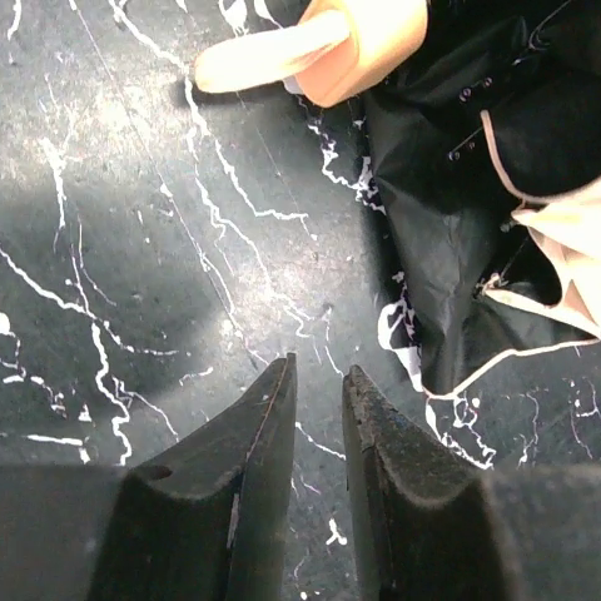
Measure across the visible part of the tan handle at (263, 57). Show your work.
Physical size ~ 5.0 cm
Opposite edges: (194, 78), (351, 31)
Size in the image = sqrt((351 - 194)**2 + (78 - 31)**2) = 164 px
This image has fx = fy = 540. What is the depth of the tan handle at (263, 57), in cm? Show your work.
Distance = focal length * physical size / size in the image = 540 * 5.0 / 164 = 16.5 cm
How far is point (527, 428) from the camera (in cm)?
28.5
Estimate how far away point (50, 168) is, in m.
0.172
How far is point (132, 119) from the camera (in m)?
0.179
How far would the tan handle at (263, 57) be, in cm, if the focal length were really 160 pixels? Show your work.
Distance = focal length * physical size / size in the image = 160 * 5.0 / 164 = 4.9 cm
